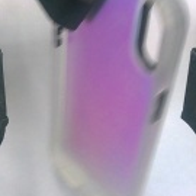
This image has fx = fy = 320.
[request] Need depth of point (106, 44) from the camera.
[1] 14.2 centimeters
[2] 20.0 centimeters
[reply] 1
[request] What distance separates the case located at (115, 100) from the camera?
[1] 30.7 centimeters
[2] 15.5 centimeters
[3] 21.8 centimeters
[4] 43.1 centimeters
[reply] 2
[request] How far off is point (186, 176) from whoever took this picture?
[1] 23.5 centimeters
[2] 49.1 centimeters
[3] 11.2 centimeters
[4] 5.4 centimeters
[reply] 1
[request] Next, the distance between point (186, 176) and the case located at (115, 100).
[1] 5.0 centimeters
[2] 11.0 centimeters
[3] 24.2 centimeters
[reply] 2
